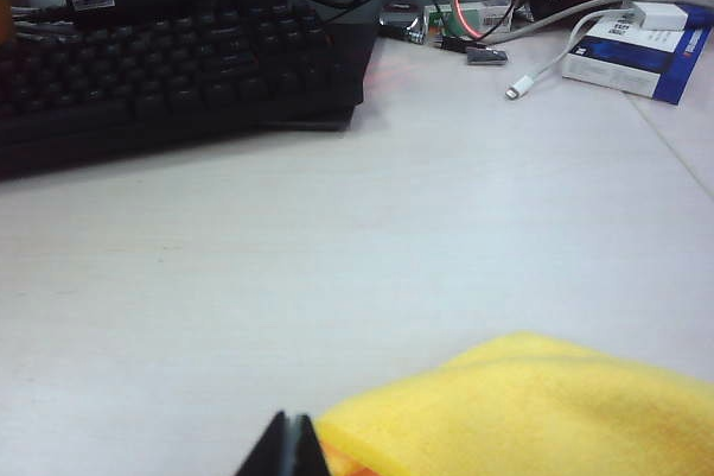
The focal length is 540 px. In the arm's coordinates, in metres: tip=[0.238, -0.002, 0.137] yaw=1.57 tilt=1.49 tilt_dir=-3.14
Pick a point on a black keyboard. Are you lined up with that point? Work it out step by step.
Black keyboard: at (134, 76)
Spot straight below the gripper: below the image
Gap right in the image ≈ -0.149 m
Gap up in the image ≈ 0.323 m
Image right, in the arm's axes = (cos(yaw), sin(yaw)) = (cos(1.57), sin(1.57)) = (0.001, 1.000)
Image up, in the arm's axes = (-sin(yaw), cos(yaw)) = (-1.000, 0.001)
Move = gap right × image right + gap up × image up = -0.149 × (0.001, 1.000) + 0.323 × (-1.000, 0.001) = (-0.323, -0.149) m
New position = tip + move = (0.238, -0.002) + (-0.323, -0.149) = (-0.085, -0.151) m
Distance to move = √((-0.323)² + (-0.149)²) = 0.356 m
Lined up (within 0.02 m)? 0.356 ≥ 0.02, so no
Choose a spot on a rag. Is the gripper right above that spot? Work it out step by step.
Rag: at (536, 413)
Spot straight below the gripper: below the image
Gap right in the image ≈ 0.077 m
Gap up in the image ≈ 0.070 m
Image right, in the arm's axes = (cos(yaw), sin(yaw)) = (cos(1.57), sin(1.57)) = (0.001, 1.000)
Image up, in the arm's axes = (-sin(yaw), cos(yaw)) = (-1.000, 0.001)
Move = gap right × image right + gap up × image up = 0.077 × (0.001, 1.000) + 0.070 × (-1.000, 0.001) = (-0.070, 0.077) m
New position = tip + move = (0.238, -0.002) + (-0.070, 0.077) = (0.168, 0.075) m
Distance to move = √((-0.070)² + 0.077²) = 0.104 m
Lined up (within 0.02 m)? 0.104 ≥ 0.02, so no
